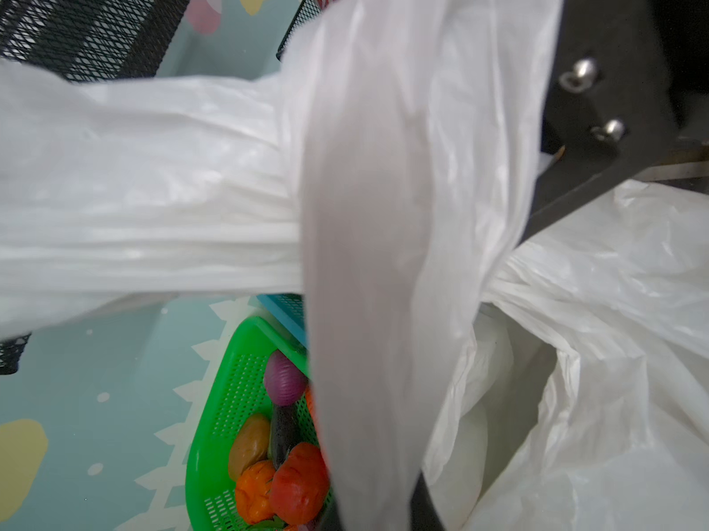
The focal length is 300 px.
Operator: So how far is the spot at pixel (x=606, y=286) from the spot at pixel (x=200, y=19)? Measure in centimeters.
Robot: 52.2 centimeters
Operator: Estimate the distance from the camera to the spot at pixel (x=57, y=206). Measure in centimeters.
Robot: 6.7 centimeters
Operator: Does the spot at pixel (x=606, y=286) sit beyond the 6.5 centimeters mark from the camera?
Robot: yes
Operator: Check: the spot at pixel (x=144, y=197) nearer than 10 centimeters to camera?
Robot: yes
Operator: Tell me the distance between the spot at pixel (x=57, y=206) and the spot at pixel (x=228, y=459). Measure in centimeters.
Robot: 52.3 centimeters
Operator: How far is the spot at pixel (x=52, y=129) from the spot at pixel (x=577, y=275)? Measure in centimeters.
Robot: 15.1 centimeters
